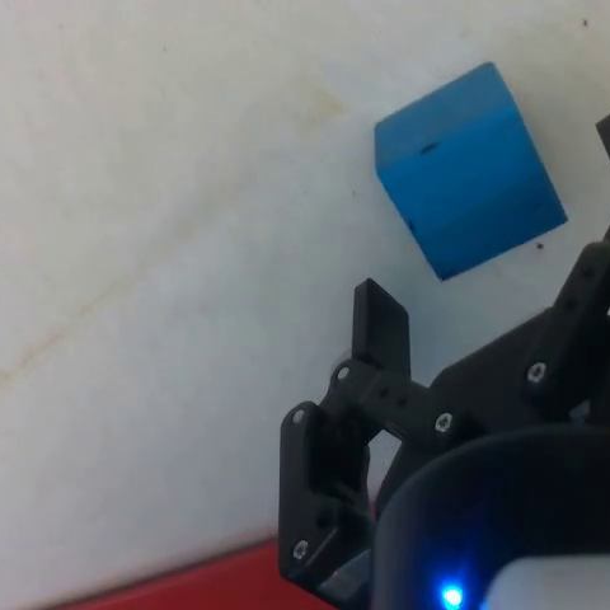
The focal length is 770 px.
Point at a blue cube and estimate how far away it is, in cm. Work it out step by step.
Pixel: (470, 169)
Edge pixels: (398, 210), (532, 139)
Apparent span = sqrt((532 - 398)^2 + (210 - 139)^2) = 152 px
Actual span ≈ 4.7 cm
Distance = focal length * actual span / apparent span = 770 * 4.7 / 152 = 23.8 cm
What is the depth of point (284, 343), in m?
0.35
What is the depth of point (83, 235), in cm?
31.9
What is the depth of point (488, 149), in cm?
23.8
